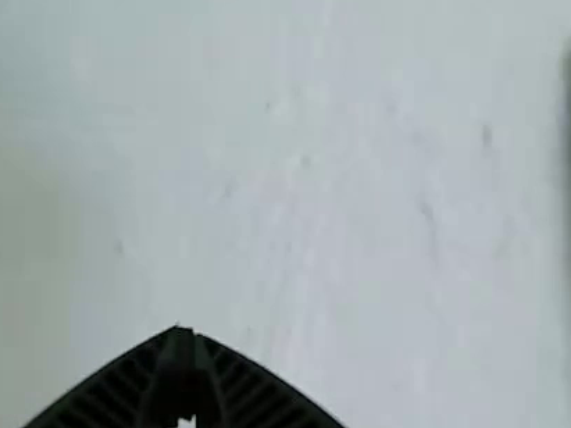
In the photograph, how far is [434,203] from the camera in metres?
0.27

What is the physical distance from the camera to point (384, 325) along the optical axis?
0.857 ft

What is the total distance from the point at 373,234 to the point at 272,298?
50mm

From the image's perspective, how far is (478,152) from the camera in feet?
0.90

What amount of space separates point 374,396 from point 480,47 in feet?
0.51

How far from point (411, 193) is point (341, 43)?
76 mm

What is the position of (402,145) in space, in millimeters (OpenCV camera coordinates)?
(50, -29, 278)

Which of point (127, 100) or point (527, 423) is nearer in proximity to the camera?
point (527, 423)

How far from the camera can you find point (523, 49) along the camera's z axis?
0.920 feet

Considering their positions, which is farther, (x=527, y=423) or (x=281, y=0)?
(x=281, y=0)

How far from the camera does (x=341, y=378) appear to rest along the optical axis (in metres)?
0.26

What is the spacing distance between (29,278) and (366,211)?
160 millimetres

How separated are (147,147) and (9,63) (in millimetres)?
92

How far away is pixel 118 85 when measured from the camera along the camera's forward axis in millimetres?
304

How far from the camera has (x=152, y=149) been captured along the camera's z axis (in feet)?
0.97

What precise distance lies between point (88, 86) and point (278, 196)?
4.41 inches

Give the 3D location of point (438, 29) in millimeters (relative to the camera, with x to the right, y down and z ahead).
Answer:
(66, -79, 288)

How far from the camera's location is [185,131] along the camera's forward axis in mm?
294

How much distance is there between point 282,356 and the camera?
26.4 cm

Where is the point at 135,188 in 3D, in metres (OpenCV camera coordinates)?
(-0.070, -0.012, 0.291)
